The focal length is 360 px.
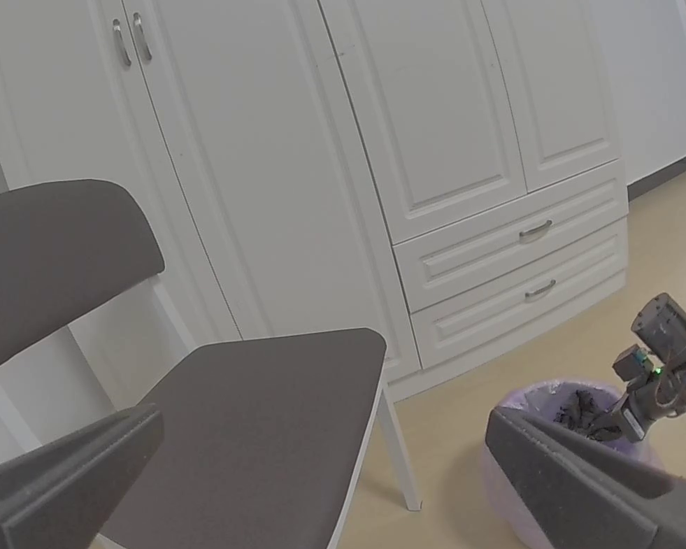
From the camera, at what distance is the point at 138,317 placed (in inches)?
29.93

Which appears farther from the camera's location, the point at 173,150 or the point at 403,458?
the point at 173,150

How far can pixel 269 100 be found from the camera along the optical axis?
683 mm

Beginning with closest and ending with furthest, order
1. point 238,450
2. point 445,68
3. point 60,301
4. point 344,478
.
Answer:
point 344,478 < point 238,450 < point 60,301 < point 445,68

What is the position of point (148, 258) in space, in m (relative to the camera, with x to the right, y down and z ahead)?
(-0.342, -0.023, 0.588)

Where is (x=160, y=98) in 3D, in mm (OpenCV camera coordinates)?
(-372, -355, 632)

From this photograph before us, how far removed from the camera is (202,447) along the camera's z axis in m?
0.389

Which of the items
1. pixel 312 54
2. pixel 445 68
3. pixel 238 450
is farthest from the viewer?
pixel 445 68

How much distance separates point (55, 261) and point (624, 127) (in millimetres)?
2250

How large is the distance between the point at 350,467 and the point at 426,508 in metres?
0.474

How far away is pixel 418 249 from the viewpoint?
856 millimetres

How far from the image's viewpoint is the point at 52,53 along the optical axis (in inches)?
21.29

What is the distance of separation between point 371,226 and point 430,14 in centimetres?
51.1

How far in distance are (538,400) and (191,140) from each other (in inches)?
32.32

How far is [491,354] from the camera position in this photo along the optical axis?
1.015m

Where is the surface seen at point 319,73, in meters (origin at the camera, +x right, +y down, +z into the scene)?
(-0.045, -0.419, 0.686)

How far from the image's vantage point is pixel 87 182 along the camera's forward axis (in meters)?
0.501

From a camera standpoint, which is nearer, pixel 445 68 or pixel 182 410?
pixel 182 410

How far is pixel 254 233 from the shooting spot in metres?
0.763

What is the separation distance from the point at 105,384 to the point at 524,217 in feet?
3.797

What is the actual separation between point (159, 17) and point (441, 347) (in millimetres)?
1035

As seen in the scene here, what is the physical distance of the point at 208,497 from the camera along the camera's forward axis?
31.7 centimetres
